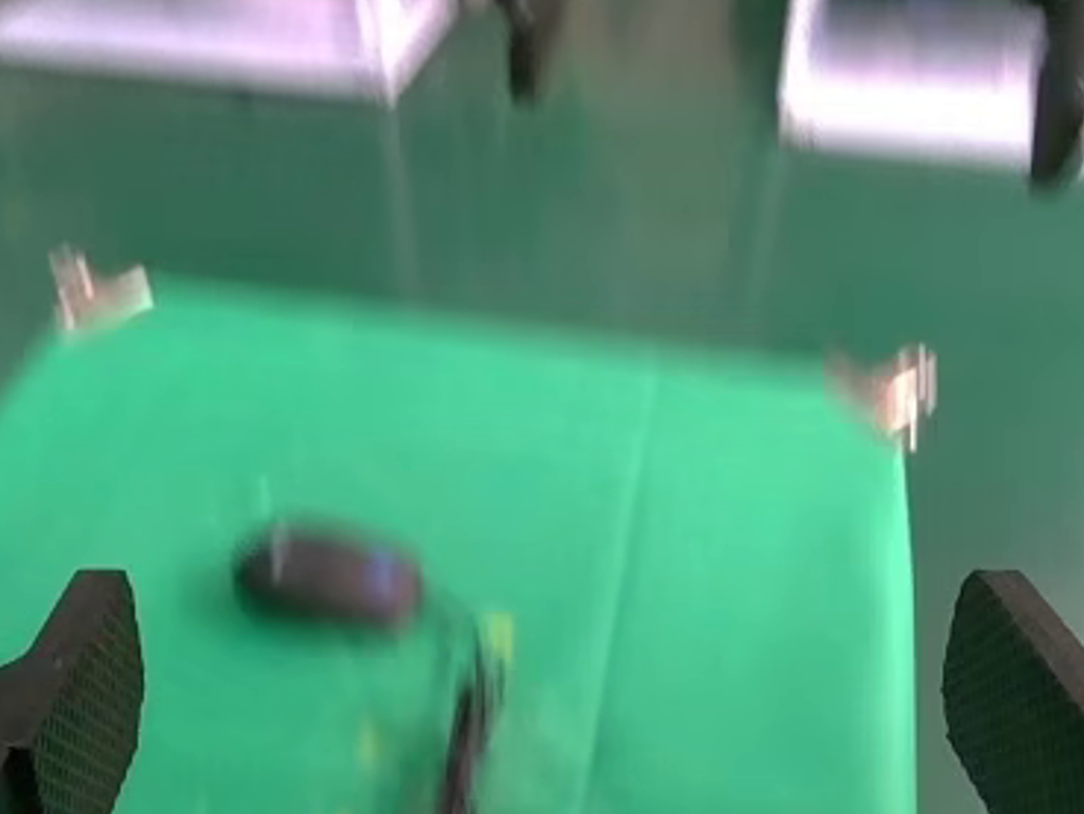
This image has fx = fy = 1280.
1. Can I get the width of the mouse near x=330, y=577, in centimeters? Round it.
Looks like 5 cm.
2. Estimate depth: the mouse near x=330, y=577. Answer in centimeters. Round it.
About 67 cm from the camera.
